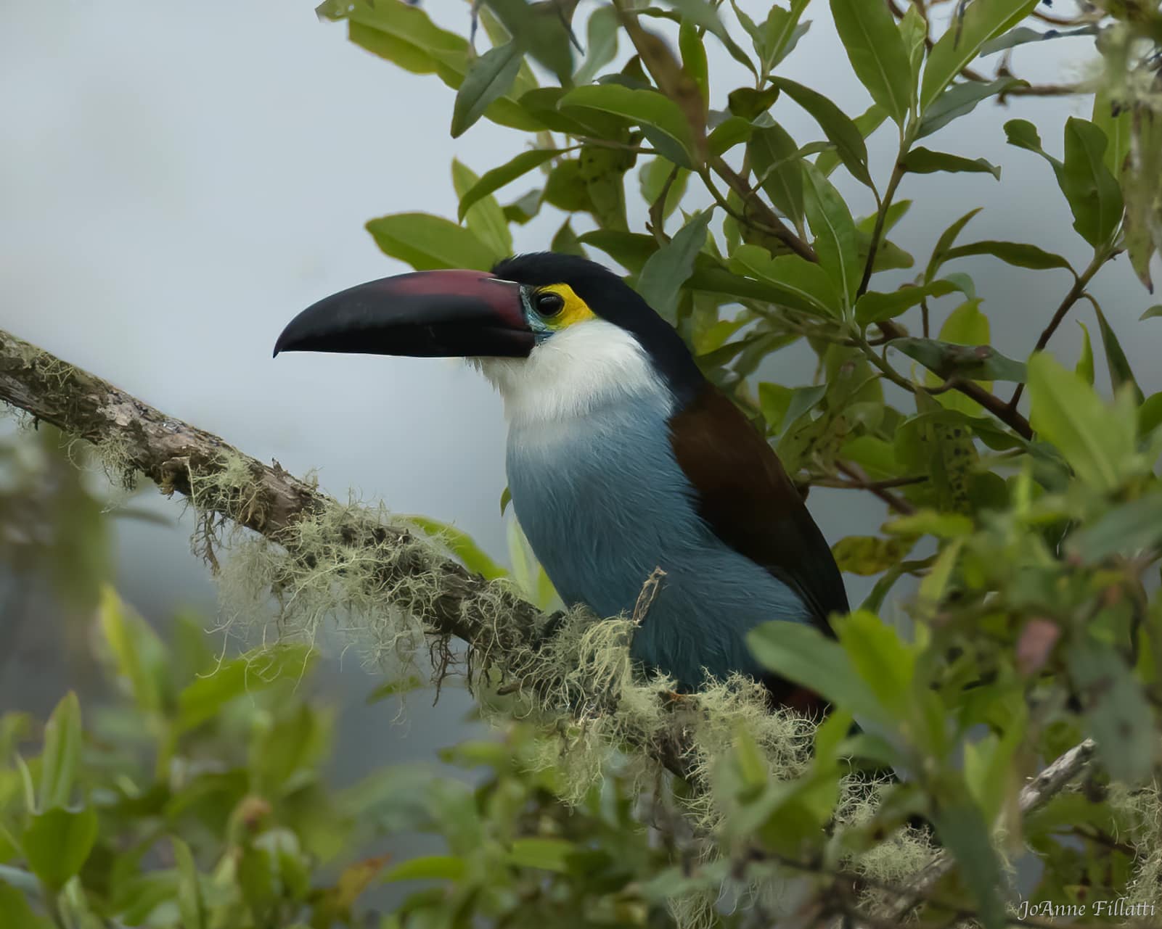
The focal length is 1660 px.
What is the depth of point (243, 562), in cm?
54.6
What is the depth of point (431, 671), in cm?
55.6
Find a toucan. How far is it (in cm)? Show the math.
Pixel: (614, 457)
Edges: (423, 270), (823, 707)
Size in the image = √((823 - 423)² + (707 - 270)²) = 592 px
Actual size ≈ 21.5 cm
Distance from the camera = focal length × actual size / size in the image = 1660 × 21.5 / 592 = 60.3 cm
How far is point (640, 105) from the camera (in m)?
0.524
